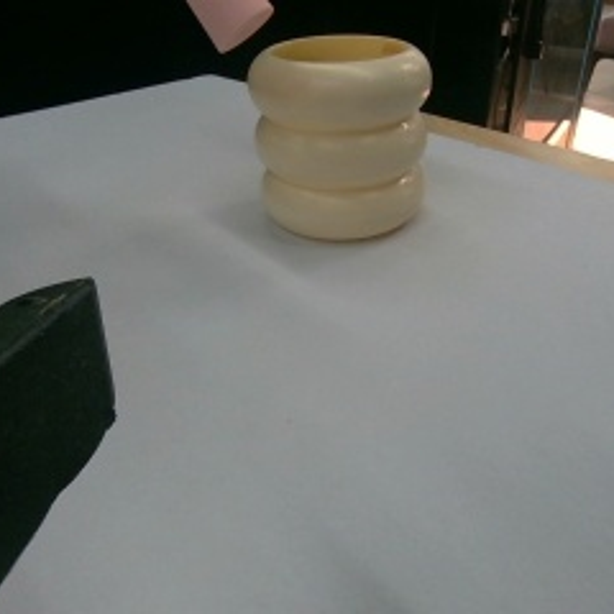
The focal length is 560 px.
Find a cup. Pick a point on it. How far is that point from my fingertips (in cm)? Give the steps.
Where the fingertips would meet: at (388, 339), depth ≈ 11.2 cm
Cup: at (341, 136), depth ≈ 29.4 cm
Forward = object depth − fingertip depth = 29.4 − 11.2 = 18.2 cm
Right of the fingertips ≈ -1.0 cm
Down from the fingertips ≈ -9.6 cm
Distance = √(forward² + right² + down²) = √(18.2² + (-1.0)² + (-9.6)²) = 20.6 cm
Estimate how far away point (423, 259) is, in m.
0.314
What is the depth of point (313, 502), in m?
0.185
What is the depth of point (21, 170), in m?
0.439
